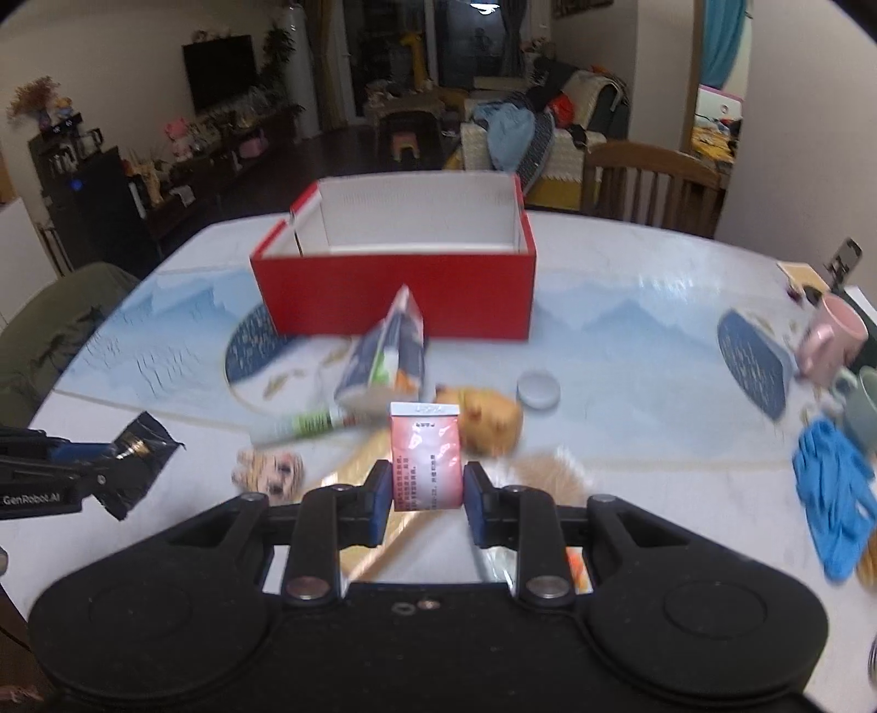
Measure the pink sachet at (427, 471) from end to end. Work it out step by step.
Real size ≈ 4.0 cm
Edge pixels: (425, 403), (429, 509)
Size in pixels = √((429 - 425)² + (509 - 403)²) = 106 px
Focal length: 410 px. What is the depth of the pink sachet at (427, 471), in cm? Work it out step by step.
Depth = focal length × real size / size in pixels = 410 × 4.0 / 106 = 15.5 cm
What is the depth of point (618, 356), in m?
0.395
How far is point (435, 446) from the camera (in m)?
0.151
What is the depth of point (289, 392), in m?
0.391
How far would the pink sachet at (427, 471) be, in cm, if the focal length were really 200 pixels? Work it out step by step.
Depth = focal length × real size / size in pixels = 200 × 4.0 / 106 = 7.5 cm
